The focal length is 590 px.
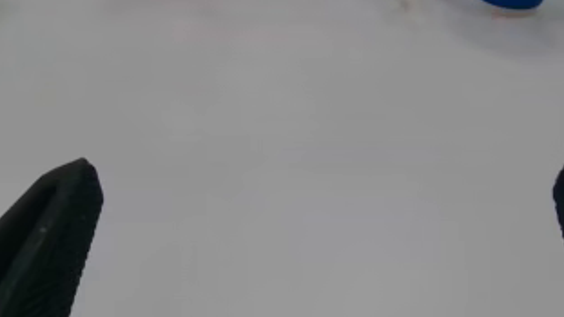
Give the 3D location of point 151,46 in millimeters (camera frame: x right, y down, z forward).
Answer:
(-96, -82, 440)

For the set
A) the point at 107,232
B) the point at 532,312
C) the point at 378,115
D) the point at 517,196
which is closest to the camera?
the point at 532,312

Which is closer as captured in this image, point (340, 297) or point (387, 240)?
point (340, 297)

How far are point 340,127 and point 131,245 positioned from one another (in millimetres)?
153

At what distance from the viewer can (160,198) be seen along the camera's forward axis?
31.8 centimetres

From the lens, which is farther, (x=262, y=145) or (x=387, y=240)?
(x=262, y=145)

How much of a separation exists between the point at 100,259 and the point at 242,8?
278 mm

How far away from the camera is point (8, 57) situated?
420 millimetres

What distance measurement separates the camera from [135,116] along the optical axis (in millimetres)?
372

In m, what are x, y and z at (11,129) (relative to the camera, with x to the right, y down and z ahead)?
(-0.163, -0.017, 0.358)

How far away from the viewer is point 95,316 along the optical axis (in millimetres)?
257

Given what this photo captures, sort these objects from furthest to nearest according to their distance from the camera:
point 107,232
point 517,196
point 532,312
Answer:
point 517,196, point 107,232, point 532,312

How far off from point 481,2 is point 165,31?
10.73 inches

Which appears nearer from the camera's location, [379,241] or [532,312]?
[532,312]

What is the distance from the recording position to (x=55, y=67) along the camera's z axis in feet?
1.352

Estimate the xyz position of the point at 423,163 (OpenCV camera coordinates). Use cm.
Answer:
(8.4, 0.4, 35.1)

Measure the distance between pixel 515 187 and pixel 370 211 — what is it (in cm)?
9.0

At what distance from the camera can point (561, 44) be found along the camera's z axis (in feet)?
1.551

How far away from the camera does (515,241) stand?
12.03 inches

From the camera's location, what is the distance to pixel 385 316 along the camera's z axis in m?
0.265

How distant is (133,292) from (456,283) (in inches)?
6.06

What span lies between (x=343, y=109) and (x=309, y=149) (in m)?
0.049

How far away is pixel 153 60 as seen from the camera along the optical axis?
42.5cm
